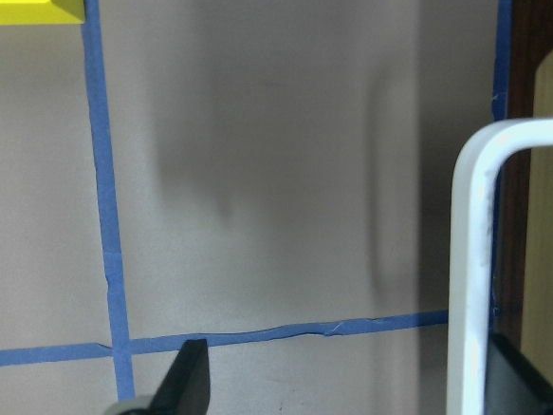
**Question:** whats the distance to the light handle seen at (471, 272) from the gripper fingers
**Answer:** 5.5 cm

